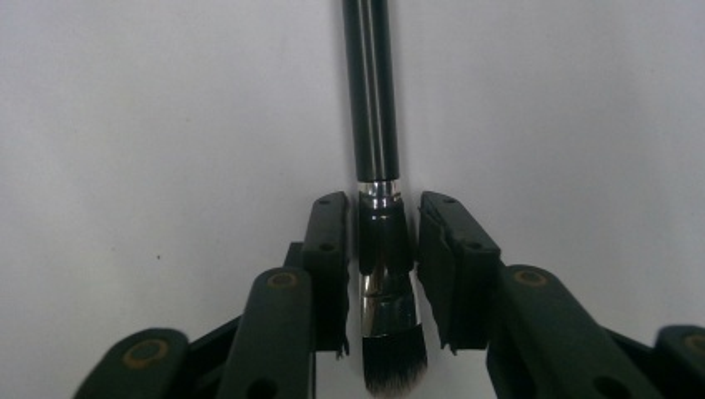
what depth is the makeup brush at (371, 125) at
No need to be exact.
About 9 cm.
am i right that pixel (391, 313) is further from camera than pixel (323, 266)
yes
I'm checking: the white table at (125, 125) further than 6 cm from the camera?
yes
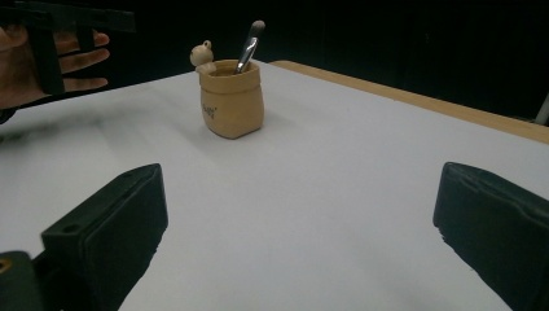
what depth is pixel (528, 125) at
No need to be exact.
About 37 cm.
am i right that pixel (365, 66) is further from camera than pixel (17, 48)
yes
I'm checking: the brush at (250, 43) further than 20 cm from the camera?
yes
